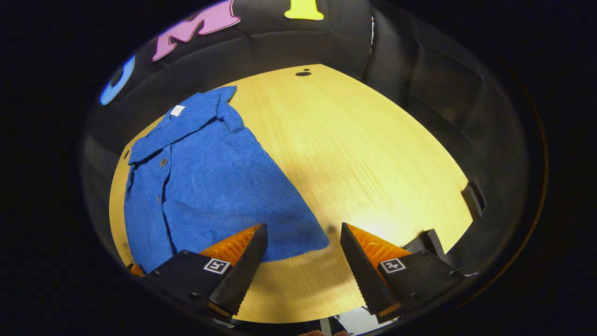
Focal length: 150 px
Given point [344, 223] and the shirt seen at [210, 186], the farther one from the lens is the shirt seen at [210, 186].
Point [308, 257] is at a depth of 14.9 cm.
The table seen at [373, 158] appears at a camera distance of 21.5 cm.
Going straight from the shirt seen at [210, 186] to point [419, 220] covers 32.1 cm.
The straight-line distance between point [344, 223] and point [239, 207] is 13.6 cm.
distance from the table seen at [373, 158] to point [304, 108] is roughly 19.6 cm
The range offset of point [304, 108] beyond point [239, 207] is 12.0 cm.
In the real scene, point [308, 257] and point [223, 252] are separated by 10.4 cm, point to point.
